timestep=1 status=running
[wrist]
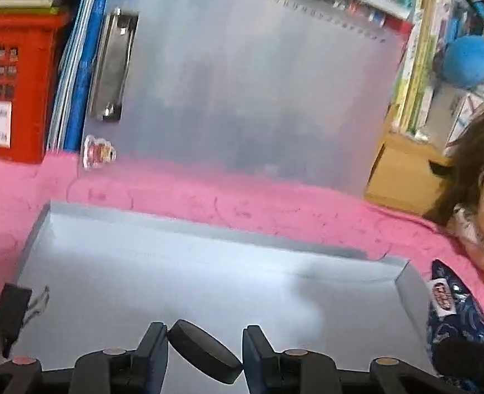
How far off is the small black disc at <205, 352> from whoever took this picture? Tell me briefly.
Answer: 13.1 cm, roughly.
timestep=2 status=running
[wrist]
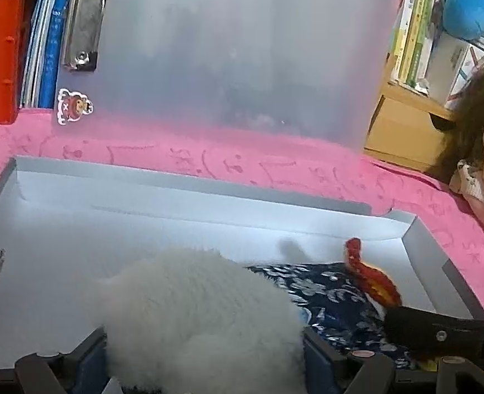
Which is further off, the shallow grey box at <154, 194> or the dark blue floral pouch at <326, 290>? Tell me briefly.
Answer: the shallow grey box
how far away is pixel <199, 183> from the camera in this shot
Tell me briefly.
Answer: Somewhere near 26.2 cm.
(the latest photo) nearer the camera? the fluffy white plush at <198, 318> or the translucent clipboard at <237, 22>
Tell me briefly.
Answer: Looks like the fluffy white plush.
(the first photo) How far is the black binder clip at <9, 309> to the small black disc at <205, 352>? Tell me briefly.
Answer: It's about 10.9 cm.
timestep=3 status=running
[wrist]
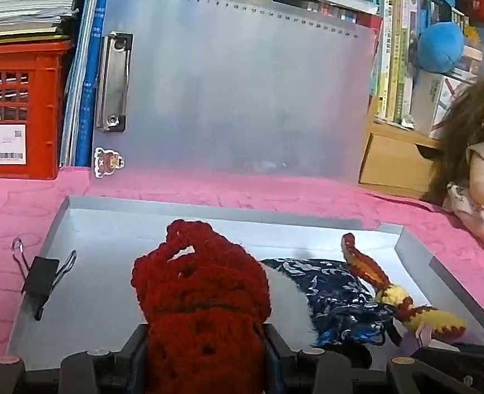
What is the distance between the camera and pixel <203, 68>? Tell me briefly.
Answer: Somewhere near 42.6 cm.
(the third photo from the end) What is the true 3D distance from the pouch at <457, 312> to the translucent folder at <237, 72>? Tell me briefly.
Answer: Roughly 29.8 cm.
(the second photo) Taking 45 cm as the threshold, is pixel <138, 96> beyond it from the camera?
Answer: No
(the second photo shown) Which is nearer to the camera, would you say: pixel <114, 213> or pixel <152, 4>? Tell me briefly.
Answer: Pixel <114, 213> is in front.
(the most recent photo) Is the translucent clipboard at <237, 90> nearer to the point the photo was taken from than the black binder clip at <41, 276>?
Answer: No
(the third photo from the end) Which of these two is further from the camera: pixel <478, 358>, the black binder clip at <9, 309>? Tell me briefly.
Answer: I think the black binder clip at <9, 309>.
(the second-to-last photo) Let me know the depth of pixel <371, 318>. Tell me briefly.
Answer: 19.9 cm, roughly.
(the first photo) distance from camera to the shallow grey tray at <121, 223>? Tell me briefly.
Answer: 27.7 cm or so.
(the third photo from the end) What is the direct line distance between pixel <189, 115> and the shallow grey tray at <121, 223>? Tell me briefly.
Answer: Roughly 15.6 cm in a straight line.
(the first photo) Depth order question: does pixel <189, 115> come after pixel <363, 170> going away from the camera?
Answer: No
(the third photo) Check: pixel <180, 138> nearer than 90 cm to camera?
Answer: Yes
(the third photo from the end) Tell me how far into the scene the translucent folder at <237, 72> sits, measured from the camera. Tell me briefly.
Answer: The depth is 39.6 cm.
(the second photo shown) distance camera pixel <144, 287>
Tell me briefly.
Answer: Maybe 13.9 cm.
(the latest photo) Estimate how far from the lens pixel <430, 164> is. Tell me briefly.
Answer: Around 57.1 cm.
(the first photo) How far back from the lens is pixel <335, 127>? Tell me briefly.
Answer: I'd say 45.2 cm.
